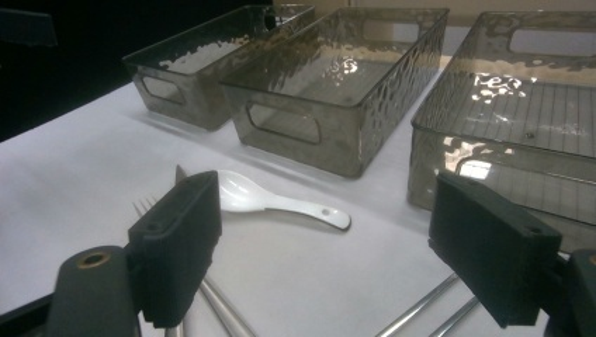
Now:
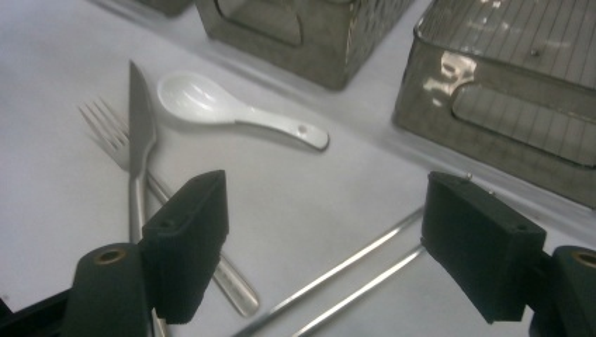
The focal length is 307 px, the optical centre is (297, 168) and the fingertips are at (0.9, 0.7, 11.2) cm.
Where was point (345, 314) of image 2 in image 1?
out of view
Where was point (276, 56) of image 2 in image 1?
[299, 154]
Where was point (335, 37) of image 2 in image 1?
[347, 134]
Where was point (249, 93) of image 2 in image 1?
[277, 185]
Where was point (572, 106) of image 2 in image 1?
[563, 169]
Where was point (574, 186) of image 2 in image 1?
out of view
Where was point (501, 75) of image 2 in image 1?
[492, 149]
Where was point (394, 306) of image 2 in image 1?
out of view
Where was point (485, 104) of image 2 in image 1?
[492, 178]
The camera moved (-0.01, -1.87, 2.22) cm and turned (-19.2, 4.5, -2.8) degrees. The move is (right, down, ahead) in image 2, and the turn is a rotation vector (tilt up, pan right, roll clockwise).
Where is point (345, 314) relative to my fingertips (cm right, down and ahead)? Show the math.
Match in image 1: out of view, so can't triangulate
Depth by eye ~ 16.6 cm
Right of the camera = (x - centre x) * depth / focal length = (345 - 297) * 16.6 / 307 = 2.6 cm
Down from the camera = (y - centre y) * depth / focal length = (314 - 168) * 16.6 / 307 = 7.9 cm
From the fingertips = (right, down, depth) - fingertips = (2.6, 7.9, 16.6) - (0.9, 0.7, 11.2) = (1.7, 7.2, 5.4) cm
Would closing now pinch that exact spot? no
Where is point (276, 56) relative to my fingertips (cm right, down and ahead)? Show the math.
Match in image 1: (299, 154)
Lens distortion: small
Corrected for the turn = (299, 154) rotated by (19.2, -4.5, 2.8) degrees = (277, 44)
Shift in y = 44 - 56 = -12 px
Pixels from centre = 44 - 168 = -124 px
Depth = (focal length * move down - pixels from centre * move ahead) / shift = (307 * (-1.87) - (-124) * 2.22) / (-12) = (-574.09 - (-275.28)) / (-12) = -298.81 / (-12) = 24.9 cm
Right of the camera = (x - centre x) * depth / focal length = (276 - 297) * 24.9 / 307 = -1.7 cm
Down from the camera = (y - centre y) * depth / focal length = (56 - 168) * 24.9 / 307 = -9.1 cm
From the fingertips = (right, down, depth) - fingertips = (-1.7, -9.1, 24.9) - (0.9, 0.7, 11.2) = (-2.6, -9.8, 13.7) cm
Would closing now pinch that exact spot? no
